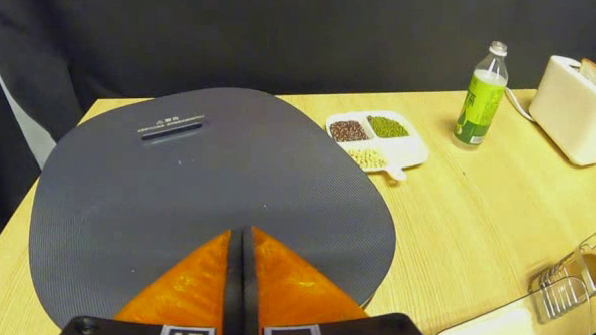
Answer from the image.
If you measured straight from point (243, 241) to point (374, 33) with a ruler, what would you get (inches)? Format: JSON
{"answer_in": 24.6}
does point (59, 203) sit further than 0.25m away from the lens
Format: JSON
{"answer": false}
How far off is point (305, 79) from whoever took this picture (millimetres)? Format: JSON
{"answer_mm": 705}
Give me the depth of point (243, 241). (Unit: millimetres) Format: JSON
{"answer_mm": 141}
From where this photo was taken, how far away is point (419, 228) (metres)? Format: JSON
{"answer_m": 0.400}
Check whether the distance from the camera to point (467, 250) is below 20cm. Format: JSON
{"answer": false}
